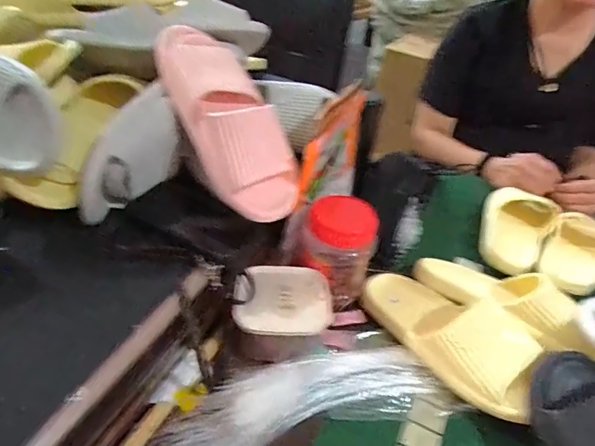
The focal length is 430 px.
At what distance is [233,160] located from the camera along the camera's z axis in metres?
0.476

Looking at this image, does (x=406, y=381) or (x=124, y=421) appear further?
(x=406, y=381)

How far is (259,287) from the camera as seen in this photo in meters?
0.523

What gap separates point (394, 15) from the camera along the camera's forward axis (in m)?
2.214

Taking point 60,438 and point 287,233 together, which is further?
point 287,233

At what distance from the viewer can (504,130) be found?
992 millimetres

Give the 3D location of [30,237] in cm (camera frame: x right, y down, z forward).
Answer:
(-29.1, 1.6, 46.5)

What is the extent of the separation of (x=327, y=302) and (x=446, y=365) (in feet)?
0.499

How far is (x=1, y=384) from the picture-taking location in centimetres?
52.4

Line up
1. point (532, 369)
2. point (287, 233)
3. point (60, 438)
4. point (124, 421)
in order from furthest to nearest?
point (287, 233) → point (532, 369) → point (124, 421) → point (60, 438)

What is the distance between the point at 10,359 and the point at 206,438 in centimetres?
27.3

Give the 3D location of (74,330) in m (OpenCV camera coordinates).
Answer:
(-0.299, 0.144, 0.569)

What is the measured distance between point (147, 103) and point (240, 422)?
0.378 metres

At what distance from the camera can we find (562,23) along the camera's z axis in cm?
87.1

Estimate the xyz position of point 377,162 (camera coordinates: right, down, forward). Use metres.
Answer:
(0.140, -0.107, 0.747)

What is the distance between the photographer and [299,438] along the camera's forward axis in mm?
443

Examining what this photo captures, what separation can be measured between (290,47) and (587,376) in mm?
1021

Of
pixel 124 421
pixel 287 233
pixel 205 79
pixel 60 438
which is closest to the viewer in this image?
pixel 60 438

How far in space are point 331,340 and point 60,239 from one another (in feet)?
1.112

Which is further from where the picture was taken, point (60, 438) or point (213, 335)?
point (213, 335)

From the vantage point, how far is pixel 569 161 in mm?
984

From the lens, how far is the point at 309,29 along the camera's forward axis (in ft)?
3.700

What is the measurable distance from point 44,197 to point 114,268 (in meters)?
0.134
